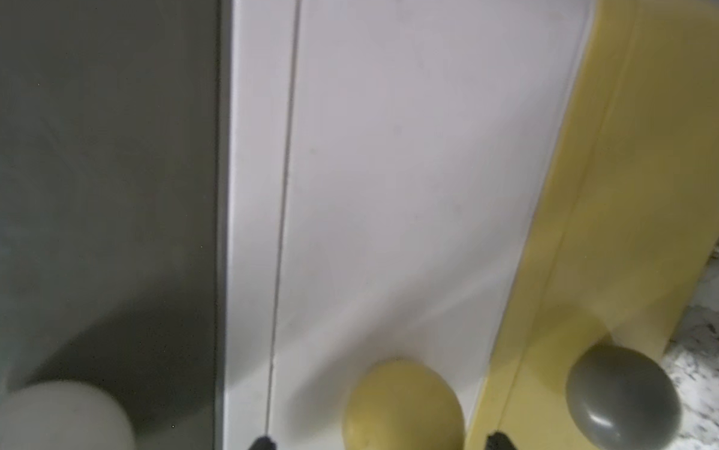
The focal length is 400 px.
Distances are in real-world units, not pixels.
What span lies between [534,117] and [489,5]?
24 millimetres

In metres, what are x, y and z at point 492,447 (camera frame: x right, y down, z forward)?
(0.031, 0.048, 0.091)

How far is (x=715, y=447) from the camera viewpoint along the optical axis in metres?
0.120

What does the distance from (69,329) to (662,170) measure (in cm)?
13.7

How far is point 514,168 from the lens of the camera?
88 millimetres

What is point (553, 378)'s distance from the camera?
0.118 meters

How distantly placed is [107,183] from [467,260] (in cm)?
7.4

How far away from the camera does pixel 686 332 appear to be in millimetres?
129

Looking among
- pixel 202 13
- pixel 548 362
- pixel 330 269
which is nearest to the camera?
pixel 202 13

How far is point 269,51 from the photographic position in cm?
6.8

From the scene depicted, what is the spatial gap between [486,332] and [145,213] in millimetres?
83

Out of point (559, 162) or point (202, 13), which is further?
point (559, 162)

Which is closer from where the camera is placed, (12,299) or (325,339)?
(12,299)

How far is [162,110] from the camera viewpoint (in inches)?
2.67

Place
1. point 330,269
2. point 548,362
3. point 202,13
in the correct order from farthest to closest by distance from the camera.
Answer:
point 548,362 → point 330,269 → point 202,13

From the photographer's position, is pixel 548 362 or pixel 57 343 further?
pixel 548 362

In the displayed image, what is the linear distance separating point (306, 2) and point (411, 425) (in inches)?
3.16

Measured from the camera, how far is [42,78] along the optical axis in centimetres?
6.2

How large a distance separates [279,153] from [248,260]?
0.069 feet

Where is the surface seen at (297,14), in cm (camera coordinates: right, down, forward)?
(-1.0, -3.2, 6.7)

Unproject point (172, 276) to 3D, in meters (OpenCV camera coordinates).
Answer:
(-0.036, 0.009, 0.078)

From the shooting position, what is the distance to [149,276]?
77mm

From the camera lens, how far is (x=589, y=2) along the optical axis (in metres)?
0.080
